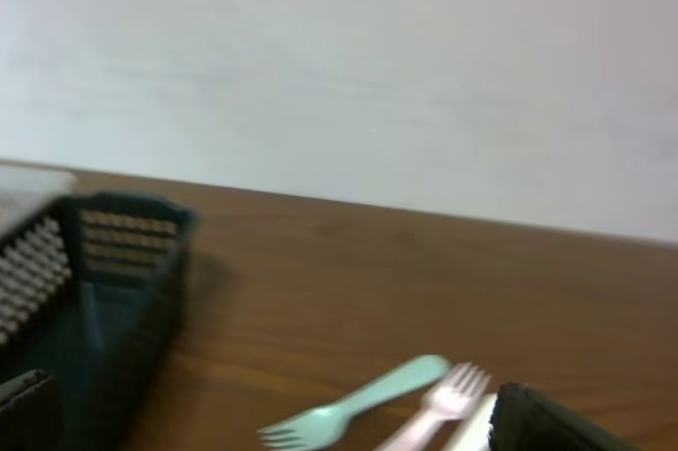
The forward distance from the fingertips along the gripper's axis to the pale green utensil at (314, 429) is 15.2 cm.
Before approaching the pale green utensil, the arm must first move 2.5 cm to the right and 16.3 cm down.
